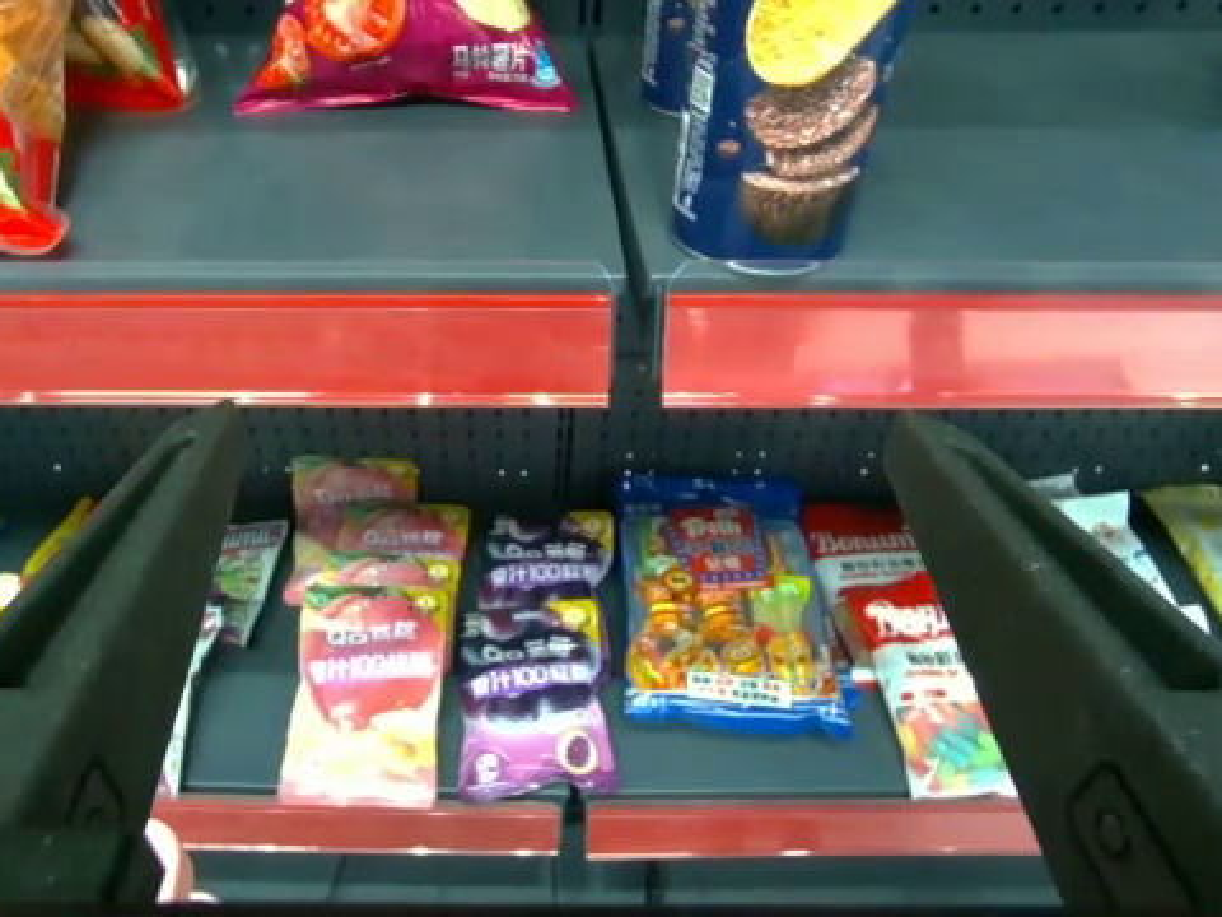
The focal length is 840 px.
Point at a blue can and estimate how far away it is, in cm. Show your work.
Location: (795, 54)
Endpoints: (687, 119), (869, 140)
Size in pixels = sqrt((869 - 687)^2 + (140 - 119)^2) = 183 px
Physical size ≈ 6.0 cm
Distance from the camera = focal length * physical size / size in pixels = 840 * 6.0 / 183 = 27.5 cm
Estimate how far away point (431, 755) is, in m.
0.579
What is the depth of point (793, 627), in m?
0.631
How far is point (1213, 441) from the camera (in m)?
0.733
